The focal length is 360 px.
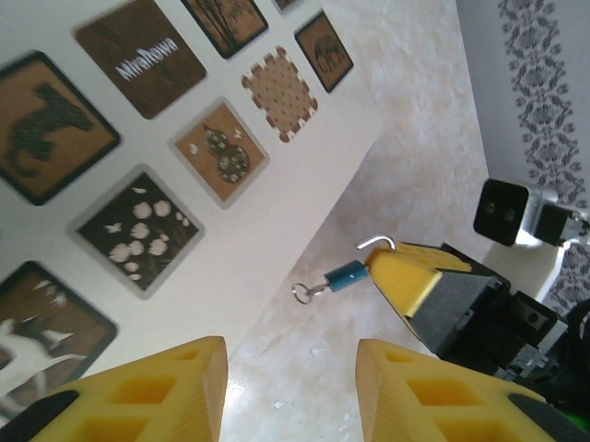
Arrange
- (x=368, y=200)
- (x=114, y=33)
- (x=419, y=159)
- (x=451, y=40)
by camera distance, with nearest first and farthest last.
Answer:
(x=114, y=33) < (x=368, y=200) < (x=419, y=159) < (x=451, y=40)

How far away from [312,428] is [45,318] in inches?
9.65

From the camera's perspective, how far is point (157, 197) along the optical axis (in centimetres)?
14.3

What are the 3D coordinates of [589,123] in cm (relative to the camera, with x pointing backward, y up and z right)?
(-52.8, 14.7, 44.2)

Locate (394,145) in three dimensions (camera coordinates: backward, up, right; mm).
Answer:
(-408, 89, 118)

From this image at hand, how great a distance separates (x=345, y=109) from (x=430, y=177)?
0.27 meters

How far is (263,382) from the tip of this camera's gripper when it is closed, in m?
0.19

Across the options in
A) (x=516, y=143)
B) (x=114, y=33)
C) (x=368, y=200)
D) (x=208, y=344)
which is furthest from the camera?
(x=516, y=143)

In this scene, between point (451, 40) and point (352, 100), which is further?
point (451, 40)

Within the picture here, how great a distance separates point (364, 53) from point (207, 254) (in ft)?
1.07

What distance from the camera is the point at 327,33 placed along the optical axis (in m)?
0.22

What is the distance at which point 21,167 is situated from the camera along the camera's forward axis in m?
0.12

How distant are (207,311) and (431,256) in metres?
0.15

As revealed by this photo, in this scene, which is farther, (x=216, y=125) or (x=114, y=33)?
(x=216, y=125)

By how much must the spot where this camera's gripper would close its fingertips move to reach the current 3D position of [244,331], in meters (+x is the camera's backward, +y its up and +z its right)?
(-0.072, -0.015, -0.021)

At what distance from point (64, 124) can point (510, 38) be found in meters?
0.67

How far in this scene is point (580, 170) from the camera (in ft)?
1.79

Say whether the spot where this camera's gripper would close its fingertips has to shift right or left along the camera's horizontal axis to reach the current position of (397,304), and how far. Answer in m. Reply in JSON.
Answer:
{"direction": "right", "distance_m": 0.064}

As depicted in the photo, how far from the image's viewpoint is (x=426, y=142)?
45.6 cm

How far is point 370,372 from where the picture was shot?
8.0 cm

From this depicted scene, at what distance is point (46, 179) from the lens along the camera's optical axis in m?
0.12

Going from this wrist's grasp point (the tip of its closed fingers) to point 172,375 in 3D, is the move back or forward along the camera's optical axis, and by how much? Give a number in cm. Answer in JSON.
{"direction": "back", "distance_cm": 2.3}

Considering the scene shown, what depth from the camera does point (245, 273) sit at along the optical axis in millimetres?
168

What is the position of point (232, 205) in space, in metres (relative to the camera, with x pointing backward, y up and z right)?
(-0.166, 0.008, -0.026)

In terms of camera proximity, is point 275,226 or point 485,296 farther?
point 485,296

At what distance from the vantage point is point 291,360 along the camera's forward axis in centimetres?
28.7

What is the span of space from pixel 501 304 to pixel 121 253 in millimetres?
223
